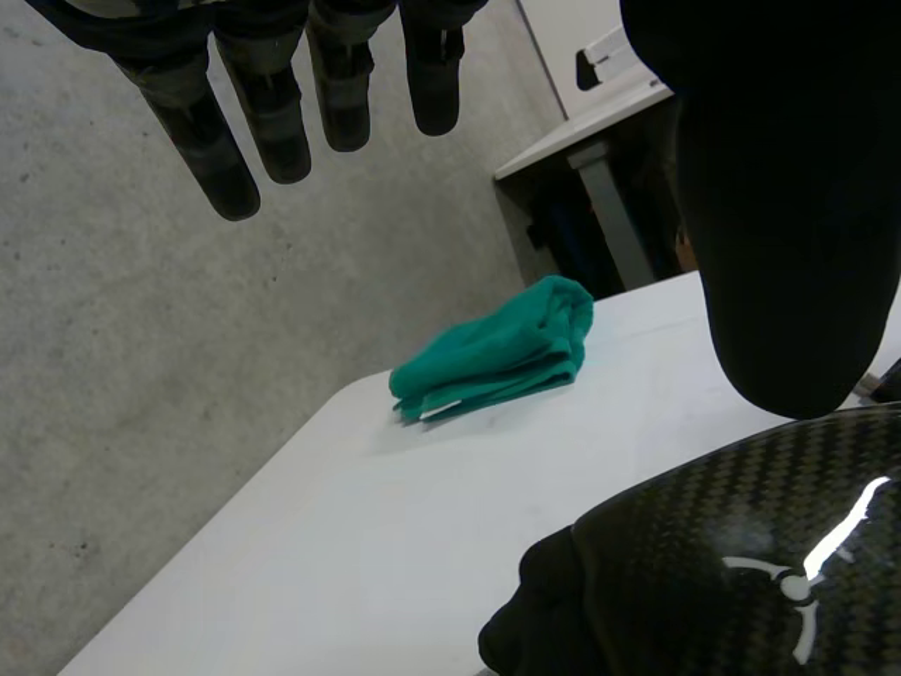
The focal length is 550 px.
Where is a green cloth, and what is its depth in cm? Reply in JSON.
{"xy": [494, 354], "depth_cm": 54.9}
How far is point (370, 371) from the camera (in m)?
1.013
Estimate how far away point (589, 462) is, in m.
0.411
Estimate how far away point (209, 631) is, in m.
0.453
